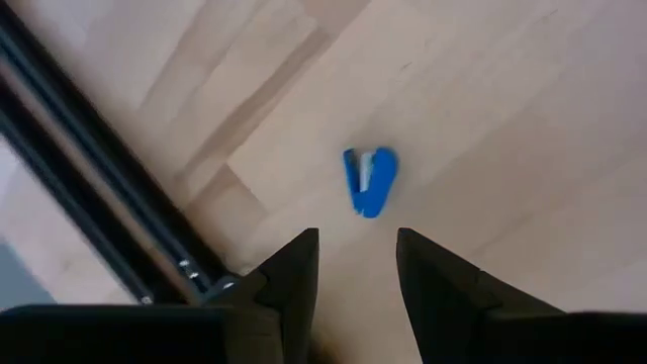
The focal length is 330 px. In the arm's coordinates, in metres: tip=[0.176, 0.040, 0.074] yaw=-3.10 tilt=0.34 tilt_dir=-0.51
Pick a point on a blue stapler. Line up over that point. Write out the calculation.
Blue stapler: at (369, 181)
Where the gripper would land: (383, 199)
Offset right in the image ~ -0.007 m
Offset up in the image ~ 0.009 m
Image right, in the arm's axes = (cos(yaw), sin(yaw)) = (cos(-3.10), sin(-3.10)) = (-0.999, -0.042)
Image up, in the arm's axes = (-sin(yaw), cos(yaw)) = (0.042, -0.999)
Move = offset right * image right + offset up * image up = -0.007 * (-0.999, -0.042) + 0.009 * (0.042, -0.999) = (0.007, -0.009) m
Goal = tip + move = (0.176, 0.040) + (0.007, -0.009) = (0.183, 0.031) m
Distance to move = sqrt(0.007**2 + (-0.009)**2) = 0.011 m
Lined up before the move (within 0.02 m)? 0.011 < 0.02, so yes
